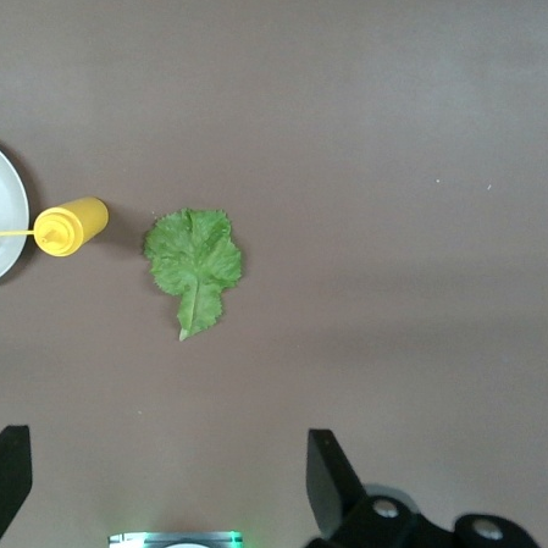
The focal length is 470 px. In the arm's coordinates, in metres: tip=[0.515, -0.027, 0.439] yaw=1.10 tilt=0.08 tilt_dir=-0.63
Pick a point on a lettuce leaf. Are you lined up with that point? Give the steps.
Lettuce leaf: pixel (195, 260)
Going straight down, the gripper lands at: (196, 251)
Gap right in the image ≈ 0.000 m
Gap up in the image ≈ -0.011 m
Image right, in the arm's axes = (cos(yaw), sin(yaw)) = (cos(1.10), sin(1.10)) = (0.454, 0.891)
Image up, in the arm's axes = (-sin(yaw), cos(yaw)) = (-0.891, 0.454)
Move = gap right × image right + gap up × image up = 0.000 × (0.454, 0.891) + (-0.011) × (-0.891, 0.454) = (0.010, -0.005) m
Target = tip + move = (0.515, -0.027) + (0.010, -0.005) = (0.525, -0.032) m
Distance to move = √(0.010² + (-0.005)²) = 0.011 m
Lined up (within 0.02 m)? 0.011 < 0.02, so yes
